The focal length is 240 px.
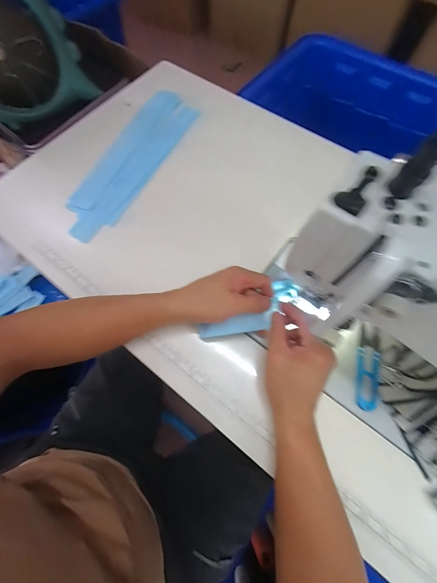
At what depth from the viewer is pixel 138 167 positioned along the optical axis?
1.483 feet

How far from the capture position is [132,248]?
1.604 feet

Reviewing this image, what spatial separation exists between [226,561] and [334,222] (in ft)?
1.68

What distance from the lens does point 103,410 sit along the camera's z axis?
468 millimetres

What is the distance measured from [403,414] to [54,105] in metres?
0.85

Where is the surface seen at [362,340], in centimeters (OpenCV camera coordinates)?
(20.4, 6.9, 34.0)

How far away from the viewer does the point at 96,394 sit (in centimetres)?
47.4

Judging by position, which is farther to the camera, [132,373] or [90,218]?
[132,373]

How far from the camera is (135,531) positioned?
0.995ft

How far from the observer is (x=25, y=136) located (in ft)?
1.80

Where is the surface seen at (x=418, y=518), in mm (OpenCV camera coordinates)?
(225, 255, 271)

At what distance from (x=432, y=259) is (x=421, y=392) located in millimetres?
250

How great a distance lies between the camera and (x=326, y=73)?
0.90 meters

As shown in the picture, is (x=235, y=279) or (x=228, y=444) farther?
(x=228, y=444)

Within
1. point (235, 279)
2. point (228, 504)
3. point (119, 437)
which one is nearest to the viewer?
point (235, 279)

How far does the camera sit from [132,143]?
459 mm

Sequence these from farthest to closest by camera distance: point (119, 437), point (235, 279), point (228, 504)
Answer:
point (119, 437)
point (228, 504)
point (235, 279)

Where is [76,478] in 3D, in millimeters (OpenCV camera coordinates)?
(-187, 246, 317)

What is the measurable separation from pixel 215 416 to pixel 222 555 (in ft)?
0.82

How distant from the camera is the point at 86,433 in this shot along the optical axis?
44.5 cm

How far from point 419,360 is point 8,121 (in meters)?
0.87

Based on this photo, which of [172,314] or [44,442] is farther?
[44,442]

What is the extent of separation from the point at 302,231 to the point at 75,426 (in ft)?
1.67
